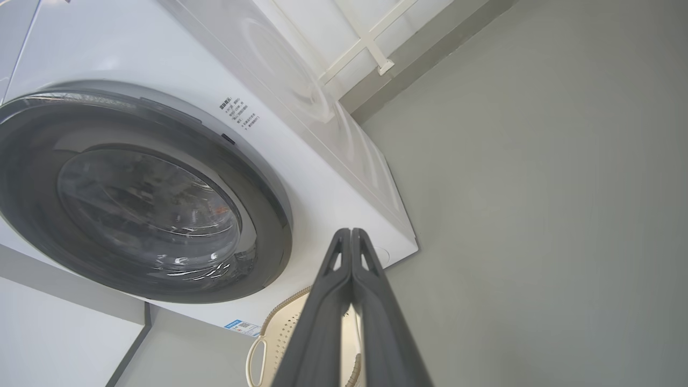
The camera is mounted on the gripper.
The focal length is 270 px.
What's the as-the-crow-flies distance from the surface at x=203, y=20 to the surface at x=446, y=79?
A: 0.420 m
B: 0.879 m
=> B
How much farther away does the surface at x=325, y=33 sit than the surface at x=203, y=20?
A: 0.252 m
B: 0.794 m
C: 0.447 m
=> B
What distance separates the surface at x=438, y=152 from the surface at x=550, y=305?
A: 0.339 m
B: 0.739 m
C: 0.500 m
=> C
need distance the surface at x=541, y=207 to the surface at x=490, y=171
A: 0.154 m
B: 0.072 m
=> A
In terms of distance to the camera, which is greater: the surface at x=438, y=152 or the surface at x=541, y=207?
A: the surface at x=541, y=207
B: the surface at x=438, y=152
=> B
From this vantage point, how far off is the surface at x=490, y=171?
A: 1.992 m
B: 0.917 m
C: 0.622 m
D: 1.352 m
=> C
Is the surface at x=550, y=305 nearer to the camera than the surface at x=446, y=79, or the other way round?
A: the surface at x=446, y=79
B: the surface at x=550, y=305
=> B
